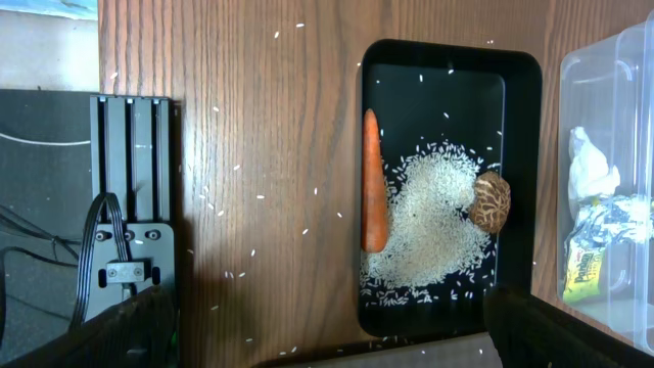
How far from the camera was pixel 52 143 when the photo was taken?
290 mm

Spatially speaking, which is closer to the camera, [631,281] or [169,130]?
[169,130]

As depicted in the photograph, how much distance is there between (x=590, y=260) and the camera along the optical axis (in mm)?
375

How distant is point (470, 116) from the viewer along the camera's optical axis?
349 mm

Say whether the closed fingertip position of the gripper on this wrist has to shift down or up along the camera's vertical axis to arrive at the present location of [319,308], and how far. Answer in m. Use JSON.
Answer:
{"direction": "down", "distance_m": 0.091}

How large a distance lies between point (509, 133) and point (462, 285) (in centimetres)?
17.3

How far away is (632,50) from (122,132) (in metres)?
0.451

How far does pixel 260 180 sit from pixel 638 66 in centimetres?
35.7

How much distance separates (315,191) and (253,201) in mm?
59

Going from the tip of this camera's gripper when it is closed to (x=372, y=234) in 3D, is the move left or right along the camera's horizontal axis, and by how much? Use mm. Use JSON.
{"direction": "right", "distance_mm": 41}

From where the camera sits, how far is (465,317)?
0.364 m

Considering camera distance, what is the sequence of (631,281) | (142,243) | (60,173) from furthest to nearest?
(631,281)
(60,173)
(142,243)

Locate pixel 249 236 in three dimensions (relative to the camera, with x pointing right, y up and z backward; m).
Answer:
(-0.076, -0.049, -0.315)

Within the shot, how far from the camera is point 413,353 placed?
1.173 ft

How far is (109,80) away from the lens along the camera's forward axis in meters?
0.278

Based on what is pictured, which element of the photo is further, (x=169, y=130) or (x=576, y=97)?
(x=576, y=97)

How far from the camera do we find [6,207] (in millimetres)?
289

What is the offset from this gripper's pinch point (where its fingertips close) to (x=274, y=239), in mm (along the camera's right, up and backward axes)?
(-52, -19, -224)

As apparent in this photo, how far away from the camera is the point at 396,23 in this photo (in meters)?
0.327

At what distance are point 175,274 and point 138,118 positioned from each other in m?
0.132

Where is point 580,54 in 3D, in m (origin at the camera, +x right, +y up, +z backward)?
(0.267, 0.139, -0.349)

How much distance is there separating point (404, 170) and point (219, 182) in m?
0.180

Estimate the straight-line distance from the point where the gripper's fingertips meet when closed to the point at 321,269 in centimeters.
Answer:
24.2

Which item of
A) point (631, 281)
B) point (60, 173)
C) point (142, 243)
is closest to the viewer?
point (142, 243)

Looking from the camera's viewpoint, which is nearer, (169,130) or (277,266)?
(169,130)

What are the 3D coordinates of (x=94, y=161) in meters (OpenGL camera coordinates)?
(-0.187, 0.019, -0.262)

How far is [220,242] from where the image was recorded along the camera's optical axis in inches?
12.17
